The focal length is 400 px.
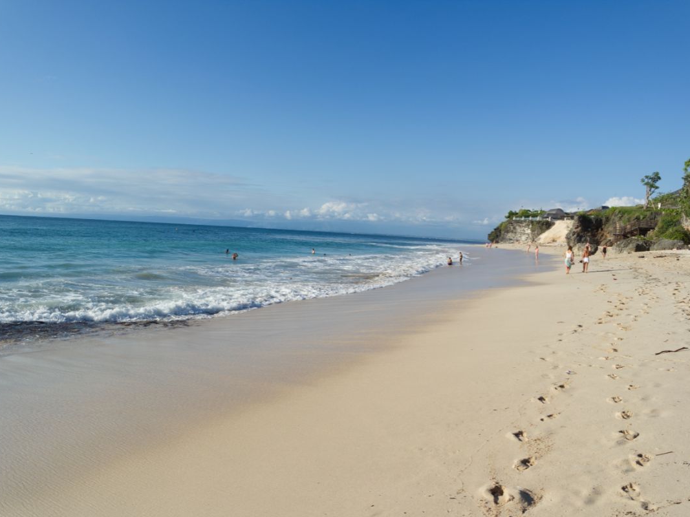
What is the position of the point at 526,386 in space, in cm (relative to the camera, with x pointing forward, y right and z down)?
(510, 235, 166)

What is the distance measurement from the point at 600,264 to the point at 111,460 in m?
29.6

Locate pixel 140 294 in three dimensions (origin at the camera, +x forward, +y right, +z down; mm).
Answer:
(13288, -6829, 1209)

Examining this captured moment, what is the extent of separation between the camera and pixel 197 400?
518 cm

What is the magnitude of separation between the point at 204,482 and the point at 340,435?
1367 mm

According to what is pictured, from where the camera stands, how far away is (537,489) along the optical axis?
2993 millimetres

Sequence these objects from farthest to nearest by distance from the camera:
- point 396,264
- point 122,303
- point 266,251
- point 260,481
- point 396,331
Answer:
point 266,251
point 396,264
point 122,303
point 396,331
point 260,481

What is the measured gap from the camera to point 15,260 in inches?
849

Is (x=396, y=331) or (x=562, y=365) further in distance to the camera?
(x=396, y=331)

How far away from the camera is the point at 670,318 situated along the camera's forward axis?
8157mm

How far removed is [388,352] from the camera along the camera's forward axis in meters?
7.27

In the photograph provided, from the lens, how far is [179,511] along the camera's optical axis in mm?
3016

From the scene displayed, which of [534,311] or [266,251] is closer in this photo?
[534,311]

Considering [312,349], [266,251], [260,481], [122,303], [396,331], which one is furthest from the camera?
[266,251]

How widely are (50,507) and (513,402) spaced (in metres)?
4.57

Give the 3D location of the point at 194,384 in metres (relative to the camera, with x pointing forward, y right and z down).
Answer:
(5.76, -2.18, 1.84)

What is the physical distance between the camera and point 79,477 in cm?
354

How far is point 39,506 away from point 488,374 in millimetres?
5153

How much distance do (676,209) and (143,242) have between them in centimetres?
5723

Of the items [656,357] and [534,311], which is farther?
[534,311]

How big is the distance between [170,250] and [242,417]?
3325 centimetres

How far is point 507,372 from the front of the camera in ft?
18.6

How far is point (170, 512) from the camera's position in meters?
3.02
